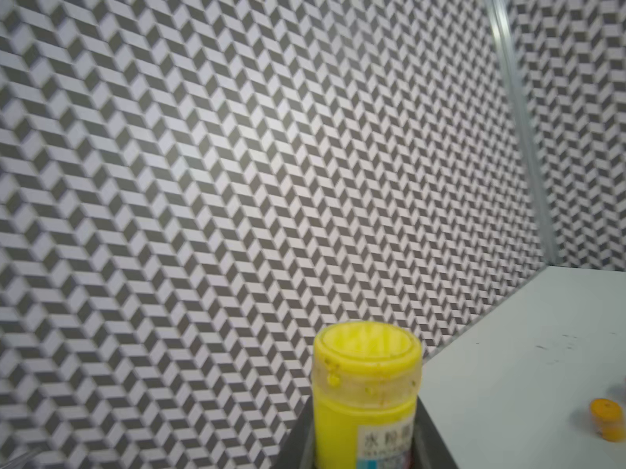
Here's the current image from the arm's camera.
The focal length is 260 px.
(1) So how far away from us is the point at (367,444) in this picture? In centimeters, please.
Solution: roughly 6.9 cm
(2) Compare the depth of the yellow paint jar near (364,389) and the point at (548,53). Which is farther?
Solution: the point at (548,53)
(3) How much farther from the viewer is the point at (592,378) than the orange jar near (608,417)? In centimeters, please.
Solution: roughly 7.7 cm
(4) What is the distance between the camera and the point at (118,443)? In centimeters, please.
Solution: roughly 44.0 cm
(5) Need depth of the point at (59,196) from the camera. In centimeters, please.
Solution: roughly 41.7 cm
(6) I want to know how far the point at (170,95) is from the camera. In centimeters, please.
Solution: roughly 44.7 cm
